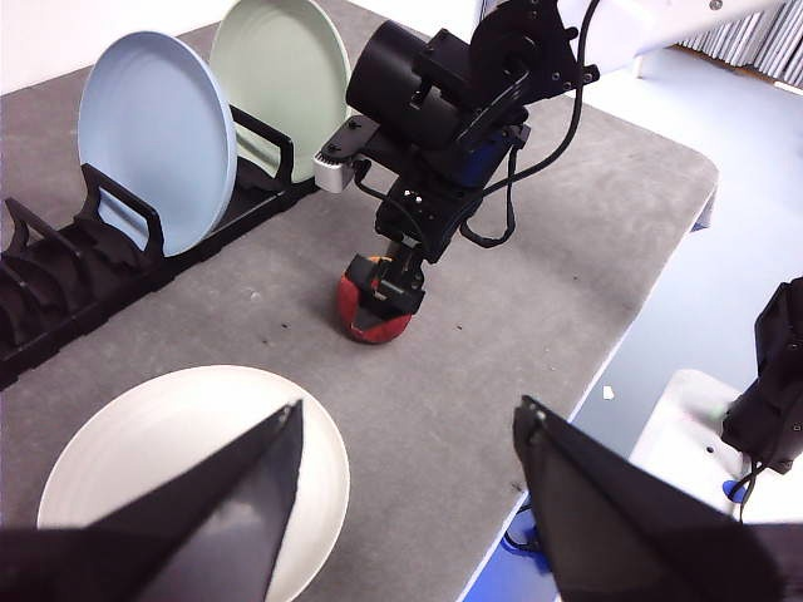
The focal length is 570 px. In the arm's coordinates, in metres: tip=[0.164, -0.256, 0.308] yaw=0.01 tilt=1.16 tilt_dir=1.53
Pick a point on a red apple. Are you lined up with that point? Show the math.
Red apple: pixel (387, 330)
Where the gripper would land if lowered straight down: below the image
Error right in the image ≈ 0.006 m
Error up in the image ≈ 0.265 m
Image right, in the arm's axes = (cos(yaw), sin(yaw)) = (cos(0.01), sin(0.01)) = (1.000, 0.010)
Image up, in the arm's axes = (-sin(yaw), cos(yaw)) = (-0.010, 1.000)
Move = error right × image right + error up × image up = 0.006 × (1.000, 0.010) + 0.265 × (-0.010, 1.000) = (0.003, 0.265) m
Target = tip + move = (0.164, -0.256) + (0.003, 0.265) = (0.167, 0.009) m
Distance to move = √(0.003² + 0.265²) = 0.265 m
Lined up (within 0.02 m)? 0.265 ≥ 0.02, so no
